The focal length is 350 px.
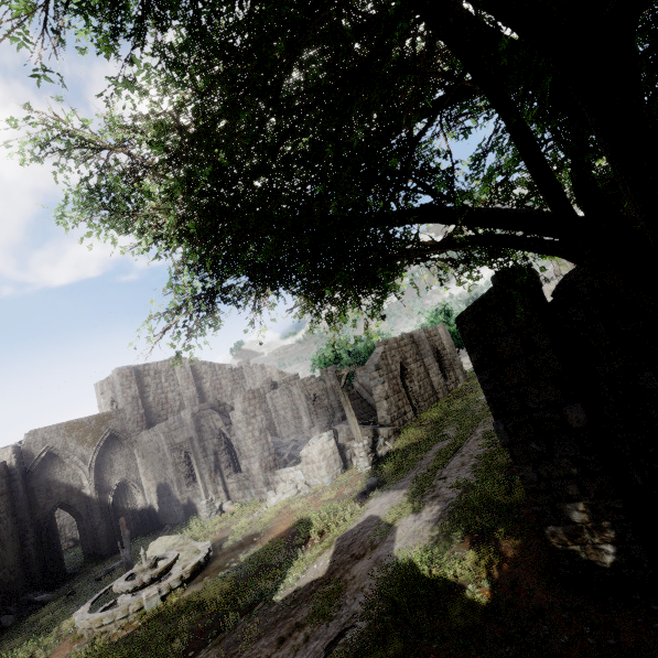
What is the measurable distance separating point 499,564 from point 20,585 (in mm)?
27344

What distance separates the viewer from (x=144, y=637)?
30.6 feet

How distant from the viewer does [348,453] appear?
18430 mm

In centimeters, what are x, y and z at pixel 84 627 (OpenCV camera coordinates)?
(-732, 898, 1102)

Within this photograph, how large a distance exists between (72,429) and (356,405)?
22.4 meters

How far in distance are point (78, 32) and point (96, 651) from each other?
40.6ft

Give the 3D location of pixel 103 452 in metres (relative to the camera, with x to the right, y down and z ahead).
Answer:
(-17.30, 9.51, 27.81)

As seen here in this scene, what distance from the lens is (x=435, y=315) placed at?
39.6 meters

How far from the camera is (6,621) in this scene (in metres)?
17.3

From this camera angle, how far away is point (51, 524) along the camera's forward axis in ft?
78.1

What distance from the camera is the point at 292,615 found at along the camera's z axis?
7.70m

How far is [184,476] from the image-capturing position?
25623 millimetres

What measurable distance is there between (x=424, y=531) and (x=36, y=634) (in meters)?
14.6

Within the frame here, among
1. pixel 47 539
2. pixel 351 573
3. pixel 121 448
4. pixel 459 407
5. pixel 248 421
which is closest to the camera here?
pixel 351 573

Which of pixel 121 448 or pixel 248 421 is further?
pixel 121 448

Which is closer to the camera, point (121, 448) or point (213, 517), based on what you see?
point (213, 517)

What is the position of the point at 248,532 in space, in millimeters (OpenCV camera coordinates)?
(-3162, 8111, 14304)

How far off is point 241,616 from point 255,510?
9.01m

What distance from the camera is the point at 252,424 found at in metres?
20.1

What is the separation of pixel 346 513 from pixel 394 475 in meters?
3.01

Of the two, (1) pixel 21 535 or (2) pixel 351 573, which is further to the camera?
(1) pixel 21 535

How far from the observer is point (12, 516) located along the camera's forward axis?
22183mm

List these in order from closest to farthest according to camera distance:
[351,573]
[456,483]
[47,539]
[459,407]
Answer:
[351,573], [456,483], [459,407], [47,539]
